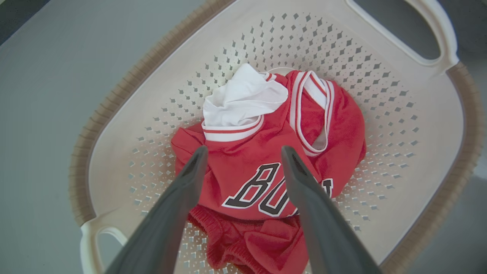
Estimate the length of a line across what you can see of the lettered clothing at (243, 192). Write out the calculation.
Real size: about 24.8 cm
Endpoints: (208, 260), (308, 71)
Apparent size = sqrt((308 - 208)^2 + (260 - 71)^2) = 214 px
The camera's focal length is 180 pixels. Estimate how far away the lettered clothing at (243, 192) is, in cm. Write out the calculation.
Depth = focal length * real size / apparent size = 180 * 24.8 / 214 = 20.9 cm
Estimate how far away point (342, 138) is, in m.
0.22
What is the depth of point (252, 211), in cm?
18.7
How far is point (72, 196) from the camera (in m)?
0.12
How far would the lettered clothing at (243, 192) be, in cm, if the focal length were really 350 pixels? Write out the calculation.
Depth = focal length * real size / apparent size = 350 * 24.8 / 214 = 40.6 cm
